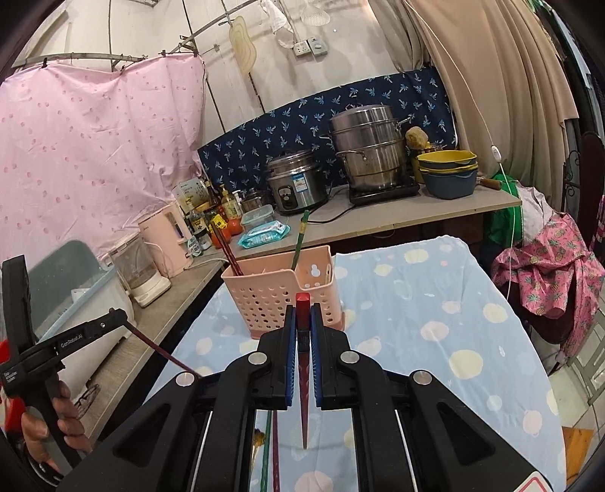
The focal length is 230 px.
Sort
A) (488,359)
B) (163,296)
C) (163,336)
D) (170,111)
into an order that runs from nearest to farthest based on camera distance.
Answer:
(488,359) → (163,336) → (163,296) → (170,111)

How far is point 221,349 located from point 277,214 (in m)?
0.810

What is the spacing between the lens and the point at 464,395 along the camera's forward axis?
207 mm

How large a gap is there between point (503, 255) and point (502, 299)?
52.5cm

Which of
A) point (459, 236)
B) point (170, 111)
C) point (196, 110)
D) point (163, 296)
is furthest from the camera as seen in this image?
point (196, 110)

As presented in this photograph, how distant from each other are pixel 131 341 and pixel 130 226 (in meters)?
0.543

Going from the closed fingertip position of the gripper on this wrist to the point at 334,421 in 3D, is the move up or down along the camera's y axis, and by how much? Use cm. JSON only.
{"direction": "down", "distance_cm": 18.2}

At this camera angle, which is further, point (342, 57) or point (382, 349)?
point (342, 57)

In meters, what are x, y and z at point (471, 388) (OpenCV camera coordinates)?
(0.220, 0.175, 0.210)

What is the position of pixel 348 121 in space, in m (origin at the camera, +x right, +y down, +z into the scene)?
(0.159, -0.480, 0.741)

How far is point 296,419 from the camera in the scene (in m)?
0.266

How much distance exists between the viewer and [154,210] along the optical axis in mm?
932

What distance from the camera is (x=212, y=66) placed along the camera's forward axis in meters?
1.041

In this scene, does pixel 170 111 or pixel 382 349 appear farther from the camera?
pixel 170 111

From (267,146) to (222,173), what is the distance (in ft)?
1.147

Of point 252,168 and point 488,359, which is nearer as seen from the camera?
point 488,359

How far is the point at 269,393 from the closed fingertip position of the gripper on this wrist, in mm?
68

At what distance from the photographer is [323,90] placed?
106.1 cm

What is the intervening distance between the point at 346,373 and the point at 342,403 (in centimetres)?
1.1

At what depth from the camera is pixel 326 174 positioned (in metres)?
1.240

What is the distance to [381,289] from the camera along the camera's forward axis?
1.510 feet

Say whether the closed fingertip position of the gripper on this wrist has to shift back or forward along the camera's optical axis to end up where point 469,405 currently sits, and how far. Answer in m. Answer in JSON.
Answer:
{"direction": "forward", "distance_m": 0.063}

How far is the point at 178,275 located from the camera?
771mm

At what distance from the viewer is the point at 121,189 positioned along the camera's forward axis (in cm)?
73.0

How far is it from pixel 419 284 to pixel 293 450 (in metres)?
0.377

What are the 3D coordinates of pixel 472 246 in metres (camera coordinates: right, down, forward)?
(0.668, -0.029, 0.755)

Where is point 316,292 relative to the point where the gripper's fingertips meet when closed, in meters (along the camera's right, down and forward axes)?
(0.018, 0.022, 0.231)
